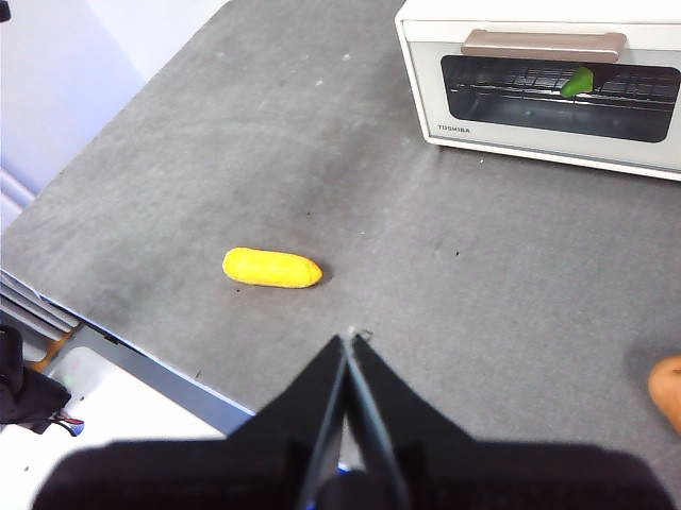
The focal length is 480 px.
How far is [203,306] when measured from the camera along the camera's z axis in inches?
23.90

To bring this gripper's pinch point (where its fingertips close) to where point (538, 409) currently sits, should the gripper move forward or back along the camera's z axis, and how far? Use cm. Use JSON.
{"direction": "forward", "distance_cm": 29.2}

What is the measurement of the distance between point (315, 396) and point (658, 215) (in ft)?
1.69

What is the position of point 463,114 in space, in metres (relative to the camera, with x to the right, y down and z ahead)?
(0.130, -0.159, 0.547)

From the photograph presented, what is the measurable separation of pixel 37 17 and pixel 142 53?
0.28m

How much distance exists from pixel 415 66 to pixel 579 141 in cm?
18.9

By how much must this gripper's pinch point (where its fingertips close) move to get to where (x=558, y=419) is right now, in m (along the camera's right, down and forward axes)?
(0.181, 0.118, 0.283)

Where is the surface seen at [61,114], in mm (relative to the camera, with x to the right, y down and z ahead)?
(-845, -410, 1415)

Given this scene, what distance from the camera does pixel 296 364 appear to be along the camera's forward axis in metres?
0.52

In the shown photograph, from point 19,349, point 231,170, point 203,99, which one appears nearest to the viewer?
point 19,349

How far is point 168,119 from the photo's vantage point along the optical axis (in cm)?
86.8

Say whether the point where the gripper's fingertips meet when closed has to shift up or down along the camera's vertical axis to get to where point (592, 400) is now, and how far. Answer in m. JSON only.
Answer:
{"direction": "down", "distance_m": 0.101}

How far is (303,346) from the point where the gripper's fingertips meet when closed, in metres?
0.41

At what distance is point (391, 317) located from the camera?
1.704ft

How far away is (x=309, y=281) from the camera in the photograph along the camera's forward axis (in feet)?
1.80

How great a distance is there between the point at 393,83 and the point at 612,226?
1.286ft

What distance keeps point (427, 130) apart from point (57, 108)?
1.27 metres

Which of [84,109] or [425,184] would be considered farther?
[84,109]

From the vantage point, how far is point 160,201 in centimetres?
74.7

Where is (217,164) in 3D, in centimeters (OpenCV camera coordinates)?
(-20.7, -14.1, 75.5)

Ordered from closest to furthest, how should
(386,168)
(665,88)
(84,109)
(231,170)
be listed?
(665,88)
(386,168)
(231,170)
(84,109)

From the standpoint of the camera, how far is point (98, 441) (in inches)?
21.08

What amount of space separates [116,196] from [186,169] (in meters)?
0.13

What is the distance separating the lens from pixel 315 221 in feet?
2.06

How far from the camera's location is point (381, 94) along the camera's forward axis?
28.80 inches

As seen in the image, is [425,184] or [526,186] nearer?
[526,186]

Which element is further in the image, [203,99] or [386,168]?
[203,99]
